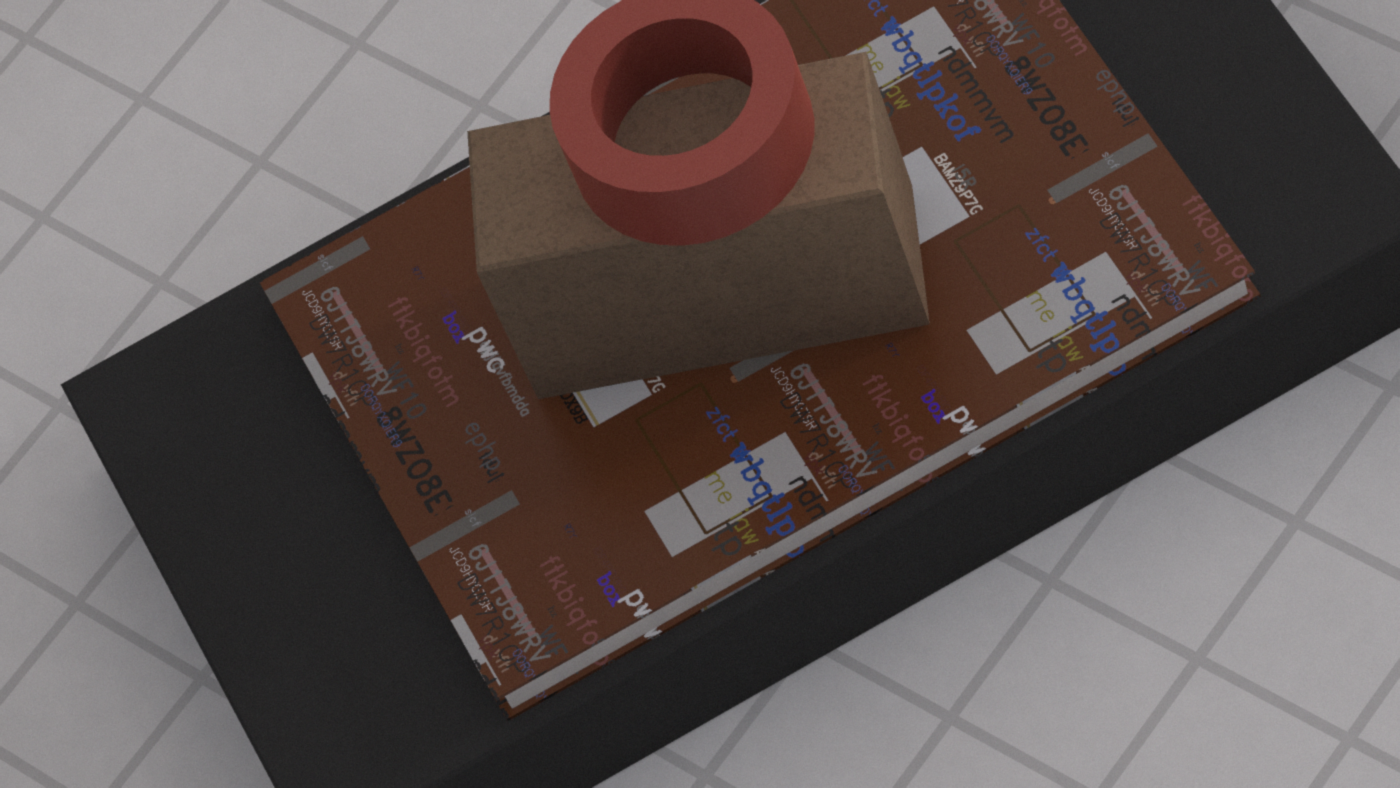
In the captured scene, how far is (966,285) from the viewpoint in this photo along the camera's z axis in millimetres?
1034

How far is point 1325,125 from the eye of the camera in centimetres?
104.7

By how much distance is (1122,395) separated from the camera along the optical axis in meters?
1.025

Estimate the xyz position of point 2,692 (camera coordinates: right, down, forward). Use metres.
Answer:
(-0.147, 0.063, 1.086)

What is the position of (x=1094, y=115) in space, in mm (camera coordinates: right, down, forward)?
(80, -57, 1049)

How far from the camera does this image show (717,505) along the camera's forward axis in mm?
1020

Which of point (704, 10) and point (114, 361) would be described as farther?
point (114, 361)

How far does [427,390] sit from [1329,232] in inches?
7.31

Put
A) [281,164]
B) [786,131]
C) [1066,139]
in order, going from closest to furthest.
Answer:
[786,131] → [1066,139] → [281,164]

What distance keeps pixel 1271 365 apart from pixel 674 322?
123 millimetres

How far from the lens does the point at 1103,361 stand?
1023 millimetres

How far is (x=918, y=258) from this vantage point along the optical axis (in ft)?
3.389

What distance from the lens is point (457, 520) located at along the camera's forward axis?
103.2cm

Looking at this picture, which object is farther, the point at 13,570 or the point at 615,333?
the point at 13,570

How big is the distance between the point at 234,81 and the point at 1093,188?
220mm

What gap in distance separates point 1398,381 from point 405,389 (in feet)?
0.666

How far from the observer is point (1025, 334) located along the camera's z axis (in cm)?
102.5
